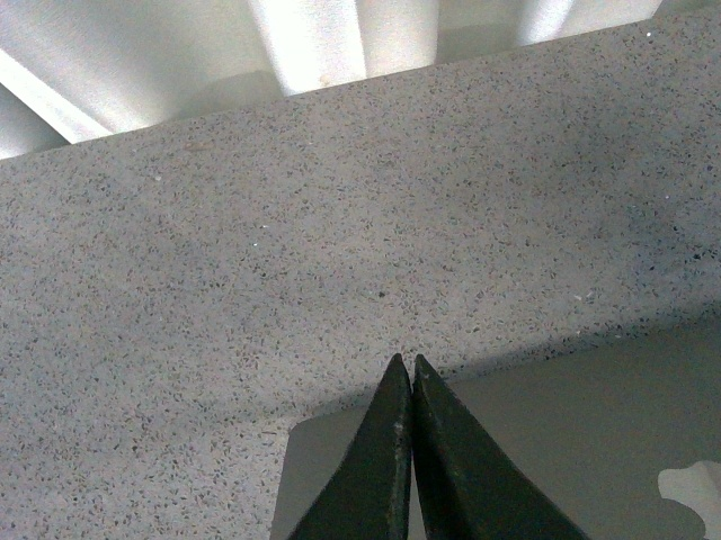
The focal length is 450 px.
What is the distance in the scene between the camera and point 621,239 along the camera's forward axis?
0.27m

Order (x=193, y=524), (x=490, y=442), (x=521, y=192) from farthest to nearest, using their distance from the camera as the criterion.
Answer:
(x=521, y=192)
(x=193, y=524)
(x=490, y=442)

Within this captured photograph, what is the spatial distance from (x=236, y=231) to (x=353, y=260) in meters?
0.08

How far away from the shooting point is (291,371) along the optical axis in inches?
10.14

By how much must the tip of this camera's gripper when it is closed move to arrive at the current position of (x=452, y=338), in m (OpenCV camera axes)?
(0.044, 0.013, 0.154)

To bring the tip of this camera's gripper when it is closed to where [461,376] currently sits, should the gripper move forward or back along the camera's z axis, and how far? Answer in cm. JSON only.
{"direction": "forward", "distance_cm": 14.6}

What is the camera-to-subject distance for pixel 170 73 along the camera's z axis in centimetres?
31.2

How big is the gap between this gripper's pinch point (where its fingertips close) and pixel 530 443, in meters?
0.16

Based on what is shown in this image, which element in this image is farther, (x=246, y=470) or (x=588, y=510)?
(x=246, y=470)

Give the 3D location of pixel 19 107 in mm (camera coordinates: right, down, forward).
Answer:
(-235, -118, 308)

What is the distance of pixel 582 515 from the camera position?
20.8 cm

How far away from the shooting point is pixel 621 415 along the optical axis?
8.80 inches

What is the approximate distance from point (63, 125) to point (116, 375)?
181mm

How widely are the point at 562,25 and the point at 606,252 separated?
0.542 ft

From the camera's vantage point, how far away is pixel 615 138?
28.8 cm

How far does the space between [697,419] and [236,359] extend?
0.800 ft

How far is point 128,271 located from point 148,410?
9.1 centimetres

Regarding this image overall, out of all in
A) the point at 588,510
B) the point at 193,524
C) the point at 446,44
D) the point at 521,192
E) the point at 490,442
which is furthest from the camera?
the point at 446,44

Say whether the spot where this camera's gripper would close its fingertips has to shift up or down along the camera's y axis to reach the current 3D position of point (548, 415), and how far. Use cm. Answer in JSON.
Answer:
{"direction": "down", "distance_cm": 4.9}

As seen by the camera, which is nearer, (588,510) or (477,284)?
(588,510)

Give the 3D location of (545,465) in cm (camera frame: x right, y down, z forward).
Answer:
(9.1, 9.2, 21.8)

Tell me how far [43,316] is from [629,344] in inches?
13.76

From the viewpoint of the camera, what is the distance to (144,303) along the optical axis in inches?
11.04

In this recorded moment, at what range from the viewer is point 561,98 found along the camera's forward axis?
30.2 centimetres

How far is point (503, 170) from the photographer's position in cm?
28.9

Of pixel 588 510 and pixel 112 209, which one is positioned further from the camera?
pixel 112 209

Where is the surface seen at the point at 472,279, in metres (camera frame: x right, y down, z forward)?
(0.067, 0.001, 0.266)
